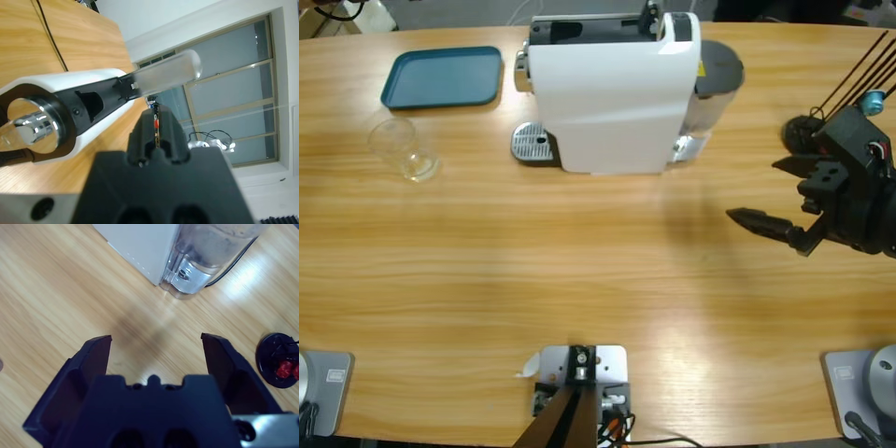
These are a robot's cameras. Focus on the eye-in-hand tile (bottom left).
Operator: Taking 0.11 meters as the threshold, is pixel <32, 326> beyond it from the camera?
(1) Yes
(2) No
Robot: 1
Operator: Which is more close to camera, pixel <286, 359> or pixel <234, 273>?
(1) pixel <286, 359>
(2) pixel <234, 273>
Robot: 1
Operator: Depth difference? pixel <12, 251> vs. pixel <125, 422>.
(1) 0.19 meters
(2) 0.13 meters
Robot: 1
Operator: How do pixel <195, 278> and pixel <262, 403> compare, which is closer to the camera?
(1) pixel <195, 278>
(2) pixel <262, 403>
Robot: 2
